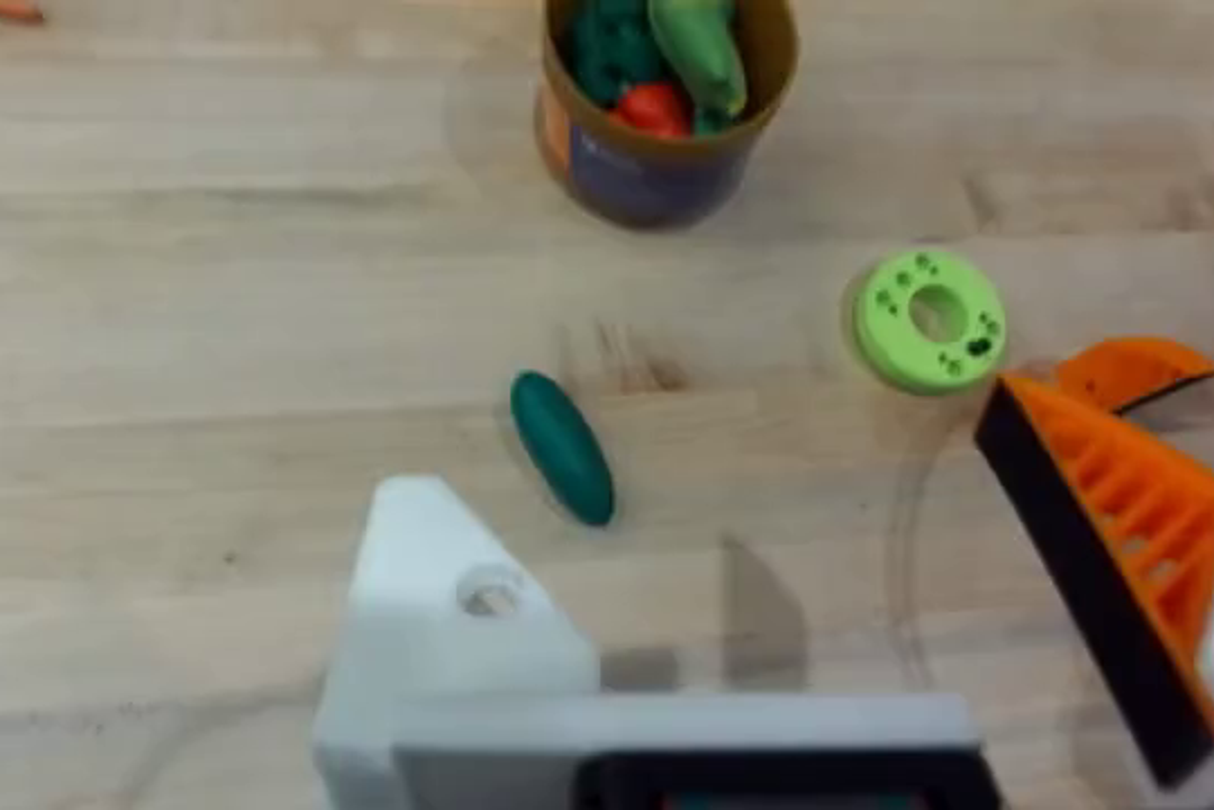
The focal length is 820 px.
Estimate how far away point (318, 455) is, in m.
0.449
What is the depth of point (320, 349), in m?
0.476
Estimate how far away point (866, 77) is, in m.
0.624
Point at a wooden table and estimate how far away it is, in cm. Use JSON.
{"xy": [149, 338], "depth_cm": 46.4}
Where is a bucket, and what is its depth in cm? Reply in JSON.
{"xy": [664, 102], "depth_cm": 44.3}
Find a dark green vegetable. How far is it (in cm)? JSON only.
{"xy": [563, 451], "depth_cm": 42.3}
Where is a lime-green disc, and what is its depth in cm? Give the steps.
Pixel: (931, 320)
Opposite edges: (925, 250), (925, 394)
Apparent size = 394 - 250 = 144 px
True size ~ 9.3 cm
Distance = focal length * true size / apparent size = 820 * 9.3 / 144 = 53.0 cm
